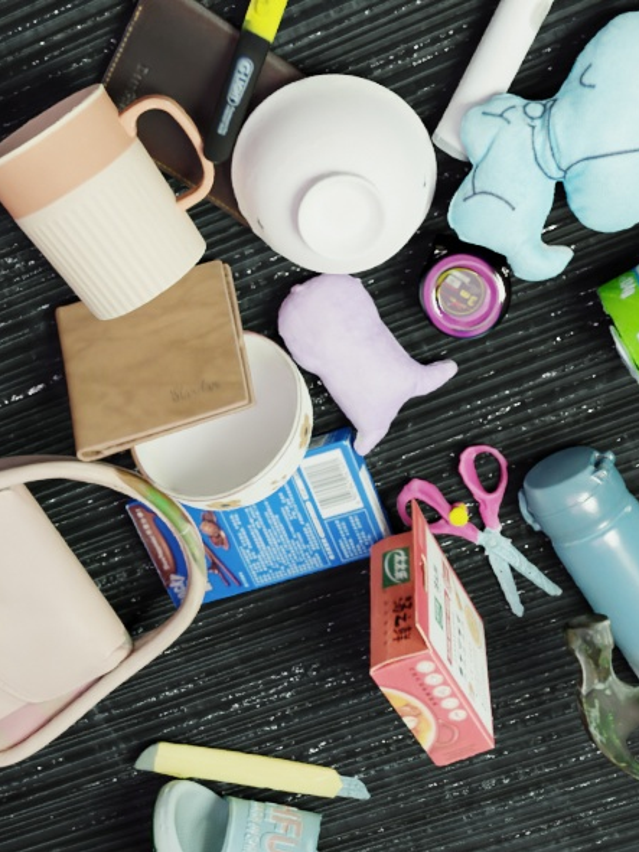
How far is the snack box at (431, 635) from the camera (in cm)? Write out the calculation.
Edges: (414, 502), (438, 765)
True size ≈ 16.8 cm
Apparent size = √((438 - 414)² + (765 - 502)²) = 264 px
Focal length ≈ 1320 px
Distance from the camera = focal length · true size / apparent size = 1320 · 16.8 / 264 = 84.0 cm
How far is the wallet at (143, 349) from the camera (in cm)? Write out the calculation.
Edges: (67, 386), (242, 334)
True size ≈ 11.1 cm
Apparent size = √((242 - 67)² + (386 - 334)²) = 183 px
Distance from the camera = focal length · true size / apparent size = 1320 · 11.1 / 183 = 80.1 cm
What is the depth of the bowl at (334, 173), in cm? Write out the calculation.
Edges: (231, 173), (436, 173)
True size ≈ 11.6 cm
Apparent size = 436 - 231 = 205 px
Distance from the camera = focal length · true size / apparent size = 1320 · 11.6 / 205 = 74.7 cm
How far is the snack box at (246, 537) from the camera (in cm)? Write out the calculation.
Edges: (153, 563), (374, 485)
True size ≈ 15.5 cm
Apparent size = √((374 - 153)² + (563 - 485)²) = 234 px
Distance from the camera = focal length · true size / apparent size = 1320 · 15.5 / 234 = 87.4 cm
